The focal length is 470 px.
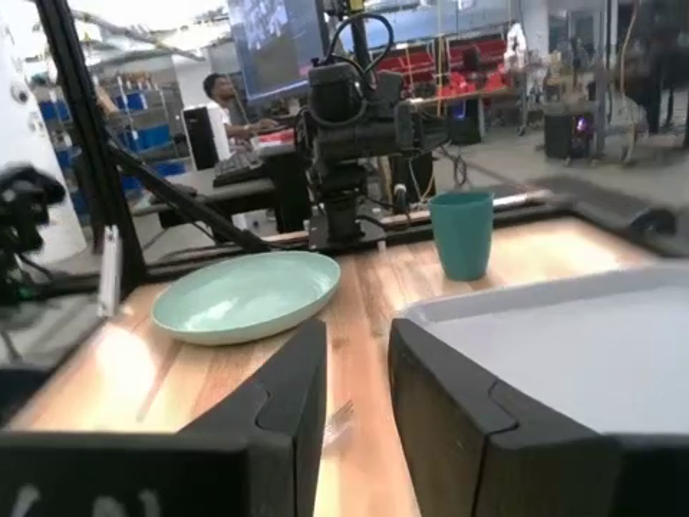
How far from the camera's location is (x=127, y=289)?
776 millimetres

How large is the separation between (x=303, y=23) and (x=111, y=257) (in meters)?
0.691

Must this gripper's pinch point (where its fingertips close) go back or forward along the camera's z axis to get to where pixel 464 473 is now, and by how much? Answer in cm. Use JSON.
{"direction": "back", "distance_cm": 4.7}

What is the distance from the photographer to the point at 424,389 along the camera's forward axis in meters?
0.077

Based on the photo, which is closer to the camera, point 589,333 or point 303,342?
point 303,342

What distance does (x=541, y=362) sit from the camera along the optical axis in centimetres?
41.9

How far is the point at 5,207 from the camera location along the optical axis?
788 mm

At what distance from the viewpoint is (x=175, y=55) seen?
180.20 inches

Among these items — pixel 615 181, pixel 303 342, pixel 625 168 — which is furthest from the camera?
pixel 625 168

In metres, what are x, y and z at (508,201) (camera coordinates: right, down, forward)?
(0.306, -0.106, 0.892)

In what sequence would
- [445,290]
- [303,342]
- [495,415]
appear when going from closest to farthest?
[495,415] → [303,342] → [445,290]

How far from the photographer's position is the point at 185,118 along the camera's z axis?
2.101m

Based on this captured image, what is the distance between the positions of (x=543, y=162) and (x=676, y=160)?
116.1 centimetres

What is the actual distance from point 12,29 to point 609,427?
5.212m

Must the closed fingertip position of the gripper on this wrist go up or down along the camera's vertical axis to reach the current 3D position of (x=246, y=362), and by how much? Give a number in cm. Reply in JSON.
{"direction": "down", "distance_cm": 9.3}

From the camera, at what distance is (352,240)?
0.787 m

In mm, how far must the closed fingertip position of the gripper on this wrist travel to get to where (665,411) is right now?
333

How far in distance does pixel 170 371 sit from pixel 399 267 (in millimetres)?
358

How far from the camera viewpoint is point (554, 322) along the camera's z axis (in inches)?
18.99

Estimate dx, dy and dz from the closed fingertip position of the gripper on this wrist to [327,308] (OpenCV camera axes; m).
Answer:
(-0.026, 0.045, 0.495)

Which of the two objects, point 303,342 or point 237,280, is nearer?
point 303,342

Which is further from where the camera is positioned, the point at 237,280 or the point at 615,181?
the point at 615,181

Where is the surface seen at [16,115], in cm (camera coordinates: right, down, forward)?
(-289.2, -126.0, 389.2)

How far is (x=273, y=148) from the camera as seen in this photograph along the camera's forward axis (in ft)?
3.993

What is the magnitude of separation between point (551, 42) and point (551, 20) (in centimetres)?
20.6

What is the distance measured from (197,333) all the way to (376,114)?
378 millimetres

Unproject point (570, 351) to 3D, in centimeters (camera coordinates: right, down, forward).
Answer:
(20.2, 8.3, 42.9)
